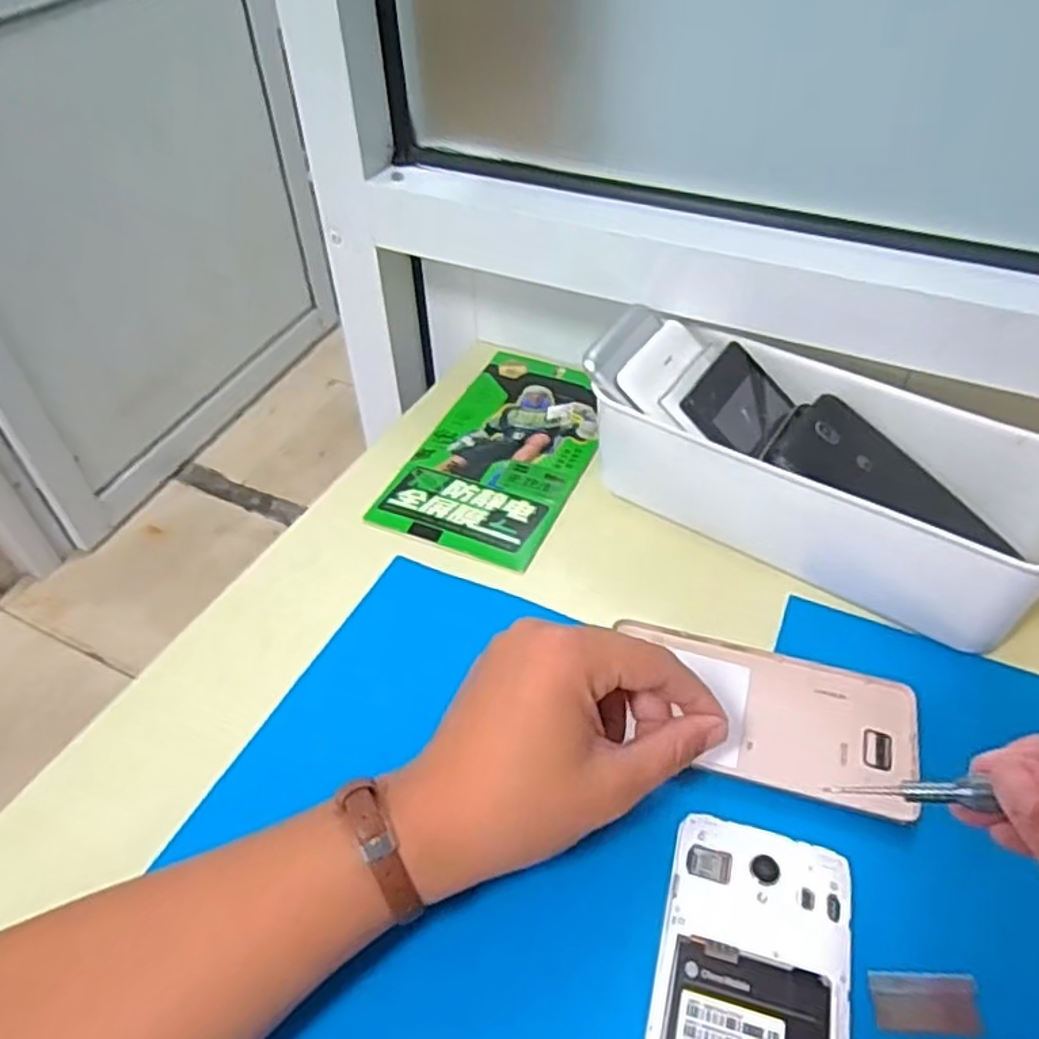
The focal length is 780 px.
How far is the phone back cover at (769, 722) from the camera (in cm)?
36.8
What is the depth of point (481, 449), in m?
0.506
